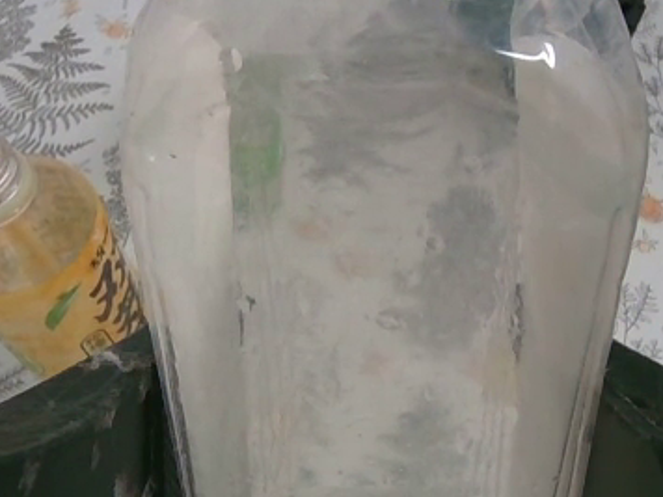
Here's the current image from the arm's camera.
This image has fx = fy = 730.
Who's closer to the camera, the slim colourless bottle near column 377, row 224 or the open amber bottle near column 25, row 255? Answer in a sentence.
Of the slim colourless bottle near column 377, row 224 and the open amber bottle near column 25, row 255, the one in front from the camera's view is the slim colourless bottle.

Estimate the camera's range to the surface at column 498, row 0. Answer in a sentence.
Relative to the camera, the surface at column 498, row 0 sits at a depth of 69 mm.

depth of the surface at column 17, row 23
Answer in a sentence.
Looking through the camera, the surface at column 17, row 23 is about 542 mm away.

